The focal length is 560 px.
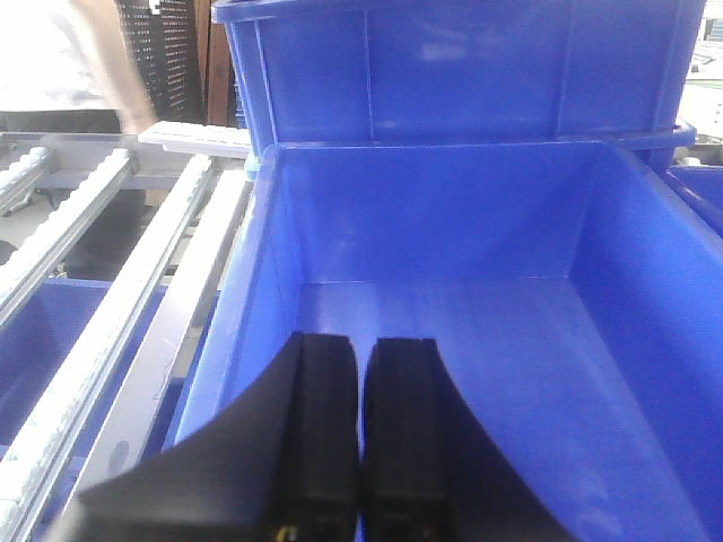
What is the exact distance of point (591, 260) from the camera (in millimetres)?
577

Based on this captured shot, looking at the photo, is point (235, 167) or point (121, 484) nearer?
point (121, 484)

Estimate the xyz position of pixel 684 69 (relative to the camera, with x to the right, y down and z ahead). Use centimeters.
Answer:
(32.7, -16.9, 54.6)

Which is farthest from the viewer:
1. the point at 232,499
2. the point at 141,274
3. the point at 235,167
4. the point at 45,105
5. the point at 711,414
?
the point at 45,105

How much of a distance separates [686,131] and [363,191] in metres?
0.33

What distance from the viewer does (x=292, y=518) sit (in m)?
0.07

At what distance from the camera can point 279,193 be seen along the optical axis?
524 mm

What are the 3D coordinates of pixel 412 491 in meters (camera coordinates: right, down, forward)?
(0.009, 0.032, 0.074)

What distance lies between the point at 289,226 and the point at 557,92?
294 mm

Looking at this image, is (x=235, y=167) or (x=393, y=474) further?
(x=235, y=167)

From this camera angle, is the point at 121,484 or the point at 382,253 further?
the point at 382,253

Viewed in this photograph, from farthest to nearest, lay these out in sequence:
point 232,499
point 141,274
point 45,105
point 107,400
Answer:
point 45,105 > point 141,274 > point 107,400 > point 232,499

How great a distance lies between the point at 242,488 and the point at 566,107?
0.57 m

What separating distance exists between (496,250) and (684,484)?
0.896ft

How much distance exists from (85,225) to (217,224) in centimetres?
24.2

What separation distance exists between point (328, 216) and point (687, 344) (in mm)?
336

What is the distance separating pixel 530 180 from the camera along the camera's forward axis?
567 millimetres

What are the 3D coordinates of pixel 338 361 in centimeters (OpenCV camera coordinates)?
(-0.1, 2.2, 10.6)

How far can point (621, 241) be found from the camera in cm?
51.5

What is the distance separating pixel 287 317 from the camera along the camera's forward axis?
0.52 meters

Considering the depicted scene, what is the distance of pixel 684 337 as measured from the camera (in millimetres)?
424

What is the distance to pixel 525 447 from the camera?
454mm

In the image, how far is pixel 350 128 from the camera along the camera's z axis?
0.56m
